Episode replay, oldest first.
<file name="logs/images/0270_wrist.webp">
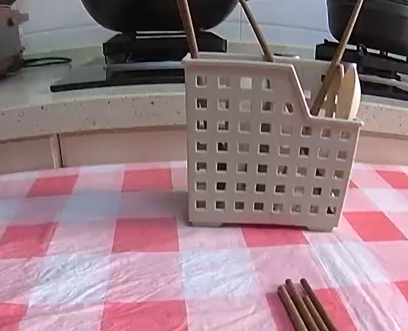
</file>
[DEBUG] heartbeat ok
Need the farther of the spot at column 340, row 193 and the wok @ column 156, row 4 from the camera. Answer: The wok @ column 156, row 4.
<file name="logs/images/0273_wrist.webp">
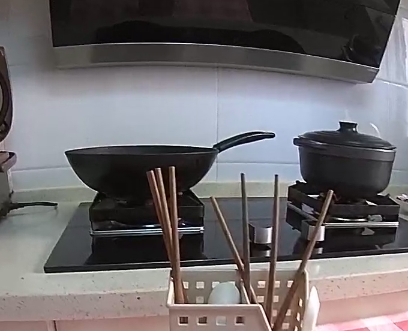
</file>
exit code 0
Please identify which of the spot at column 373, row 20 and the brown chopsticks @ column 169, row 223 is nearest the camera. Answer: The brown chopsticks @ column 169, row 223.
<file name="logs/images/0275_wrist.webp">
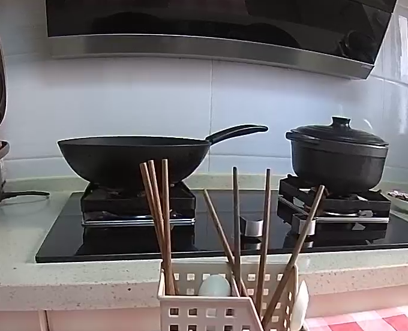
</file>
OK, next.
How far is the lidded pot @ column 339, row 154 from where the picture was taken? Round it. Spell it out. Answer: Seventy-four centimetres.
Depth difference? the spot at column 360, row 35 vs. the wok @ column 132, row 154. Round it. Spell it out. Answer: Thirty-four centimetres.
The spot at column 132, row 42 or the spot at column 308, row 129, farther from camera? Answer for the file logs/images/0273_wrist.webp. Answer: The spot at column 308, row 129.
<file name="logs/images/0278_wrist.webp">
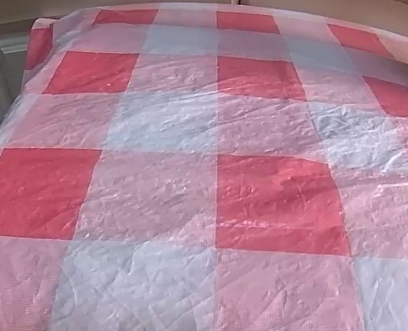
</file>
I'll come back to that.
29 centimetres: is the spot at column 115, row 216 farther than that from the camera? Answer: No.
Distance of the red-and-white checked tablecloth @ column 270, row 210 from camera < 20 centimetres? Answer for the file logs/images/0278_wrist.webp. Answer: Yes.
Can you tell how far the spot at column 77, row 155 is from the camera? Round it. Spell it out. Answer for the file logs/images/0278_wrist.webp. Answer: Eighteen centimetres.
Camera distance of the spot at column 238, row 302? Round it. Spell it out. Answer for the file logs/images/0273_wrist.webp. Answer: Thirty-six centimetres.
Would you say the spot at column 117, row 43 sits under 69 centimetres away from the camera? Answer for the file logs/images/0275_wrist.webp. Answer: No.
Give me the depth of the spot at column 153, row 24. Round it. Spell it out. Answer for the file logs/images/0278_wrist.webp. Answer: Thirty-two centimetres.
